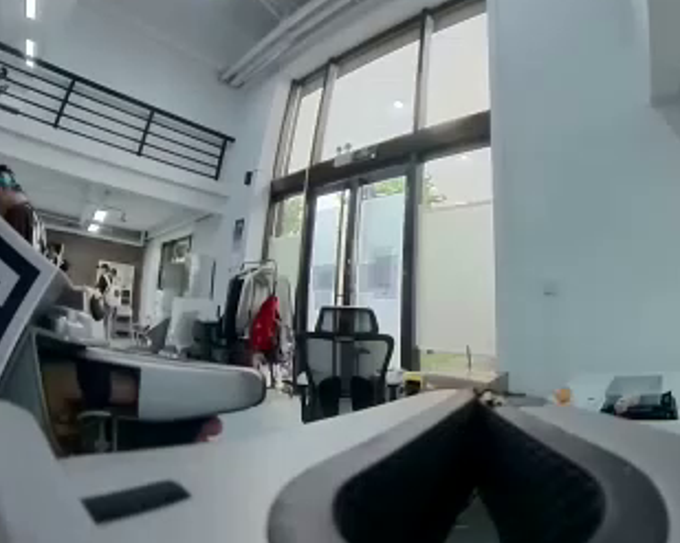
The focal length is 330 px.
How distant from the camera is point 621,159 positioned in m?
1.434

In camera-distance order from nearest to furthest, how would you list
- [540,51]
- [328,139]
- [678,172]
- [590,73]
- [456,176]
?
1. [678,172]
2. [590,73]
3. [540,51]
4. [456,176]
5. [328,139]

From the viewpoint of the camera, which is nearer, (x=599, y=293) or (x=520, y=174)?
(x=599, y=293)

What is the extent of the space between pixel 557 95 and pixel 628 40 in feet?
2.251

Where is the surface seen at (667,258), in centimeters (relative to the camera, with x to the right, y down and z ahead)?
(175.0, -1.6, 122.7)

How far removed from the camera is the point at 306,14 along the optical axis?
415.3 centimetres

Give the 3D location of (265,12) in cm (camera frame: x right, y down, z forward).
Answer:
(-156.1, -412.0, 482.4)

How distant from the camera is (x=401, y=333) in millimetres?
3045

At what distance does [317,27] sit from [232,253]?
361.3cm

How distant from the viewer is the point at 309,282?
429.2 cm

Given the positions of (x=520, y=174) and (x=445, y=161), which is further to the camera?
(x=445, y=161)

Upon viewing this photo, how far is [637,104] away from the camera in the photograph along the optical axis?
133.8cm

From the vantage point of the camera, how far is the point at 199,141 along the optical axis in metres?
5.890

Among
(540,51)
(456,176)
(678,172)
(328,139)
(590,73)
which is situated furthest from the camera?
(328,139)

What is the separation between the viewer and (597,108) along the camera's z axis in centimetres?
155.1

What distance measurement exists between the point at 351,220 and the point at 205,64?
464.1 cm

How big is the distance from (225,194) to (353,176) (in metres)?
3.051

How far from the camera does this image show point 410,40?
353.6 centimetres

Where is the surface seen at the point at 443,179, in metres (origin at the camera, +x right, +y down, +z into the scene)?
(0.922, -0.859, 2.912)

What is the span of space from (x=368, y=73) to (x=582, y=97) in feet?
10.115

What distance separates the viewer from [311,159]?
4539 mm

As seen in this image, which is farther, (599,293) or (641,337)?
(599,293)

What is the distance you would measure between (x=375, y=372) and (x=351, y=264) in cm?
189.3
